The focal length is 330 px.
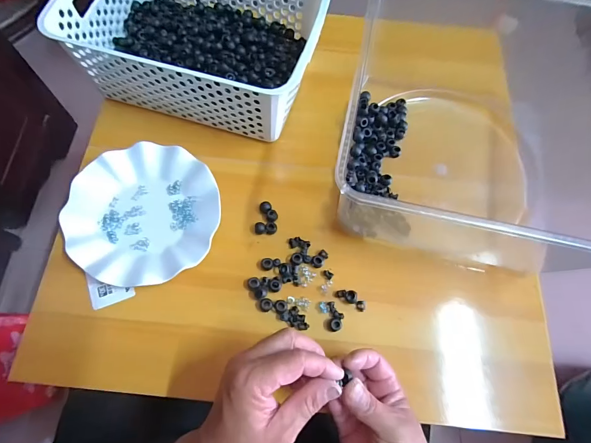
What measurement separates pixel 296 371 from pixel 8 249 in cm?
94.1

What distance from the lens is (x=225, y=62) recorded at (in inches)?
17.15

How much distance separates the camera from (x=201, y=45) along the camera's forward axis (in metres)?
0.455

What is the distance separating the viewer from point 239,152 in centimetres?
45.8

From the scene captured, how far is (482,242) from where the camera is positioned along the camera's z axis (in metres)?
0.420

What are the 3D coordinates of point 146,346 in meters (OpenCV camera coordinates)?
(-0.169, 0.142, 0.358)

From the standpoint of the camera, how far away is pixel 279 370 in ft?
0.813

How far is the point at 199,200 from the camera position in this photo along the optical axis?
412 mm

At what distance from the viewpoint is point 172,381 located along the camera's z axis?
34.5cm

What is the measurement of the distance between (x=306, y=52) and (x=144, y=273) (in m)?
0.310

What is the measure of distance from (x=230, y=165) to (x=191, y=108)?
88mm

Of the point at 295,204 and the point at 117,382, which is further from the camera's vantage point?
the point at 295,204

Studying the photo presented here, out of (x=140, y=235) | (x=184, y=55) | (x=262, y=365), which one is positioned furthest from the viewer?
(x=184, y=55)

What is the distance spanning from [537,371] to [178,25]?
635 millimetres

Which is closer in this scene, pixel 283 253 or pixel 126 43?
pixel 283 253

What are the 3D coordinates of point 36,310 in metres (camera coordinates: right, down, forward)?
(-0.294, 0.102, 0.355)

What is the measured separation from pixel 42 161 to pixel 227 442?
97.3 centimetres

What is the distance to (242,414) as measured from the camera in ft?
0.773

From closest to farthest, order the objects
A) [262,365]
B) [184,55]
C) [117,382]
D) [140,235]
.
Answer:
[262,365], [117,382], [140,235], [184,55]

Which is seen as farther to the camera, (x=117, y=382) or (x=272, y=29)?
(x=272, y=29)

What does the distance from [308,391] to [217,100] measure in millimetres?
331

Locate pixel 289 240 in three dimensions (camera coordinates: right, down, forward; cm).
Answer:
(-0.9, 2.5, 41.2)

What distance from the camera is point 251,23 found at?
1.567ft
